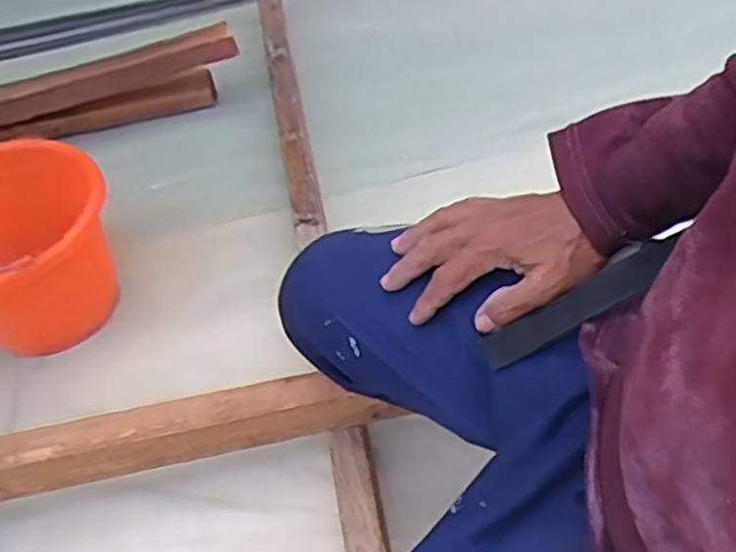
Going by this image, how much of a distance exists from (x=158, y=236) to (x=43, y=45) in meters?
0.541

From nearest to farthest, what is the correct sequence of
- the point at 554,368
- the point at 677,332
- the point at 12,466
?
the point at 677,332 → the point at 554,368 → the point at 12,466

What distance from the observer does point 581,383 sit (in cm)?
45.4

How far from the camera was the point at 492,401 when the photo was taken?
49.2 centimetres

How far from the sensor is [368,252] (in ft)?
1.973

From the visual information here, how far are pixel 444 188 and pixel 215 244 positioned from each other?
32.5 centimetres

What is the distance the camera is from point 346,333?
587 mm

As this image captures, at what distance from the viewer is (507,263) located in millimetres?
489

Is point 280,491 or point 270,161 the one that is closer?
point 280,491

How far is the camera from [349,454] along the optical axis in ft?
2.239

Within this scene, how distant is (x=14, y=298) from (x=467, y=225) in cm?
51.3

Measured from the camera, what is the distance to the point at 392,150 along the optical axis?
1080 mm

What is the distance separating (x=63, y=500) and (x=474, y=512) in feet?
1.544

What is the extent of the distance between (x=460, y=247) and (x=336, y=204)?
0.521 metres

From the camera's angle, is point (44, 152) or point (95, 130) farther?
point (95, 130)

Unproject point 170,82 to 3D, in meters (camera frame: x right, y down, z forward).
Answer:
(-0.281, -0.277, 1.140)

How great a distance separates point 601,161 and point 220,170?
2.313ft

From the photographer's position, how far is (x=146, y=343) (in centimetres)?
90.8

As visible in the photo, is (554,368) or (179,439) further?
(179,439)

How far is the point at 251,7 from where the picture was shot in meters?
1.349

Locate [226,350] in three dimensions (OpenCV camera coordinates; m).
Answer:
(-0.163, 0.090, 0.880)

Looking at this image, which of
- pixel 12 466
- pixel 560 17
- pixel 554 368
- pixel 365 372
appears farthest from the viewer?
pixel 560 17

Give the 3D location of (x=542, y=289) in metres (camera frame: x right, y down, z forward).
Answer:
(0.116, 0.009, 0.474)
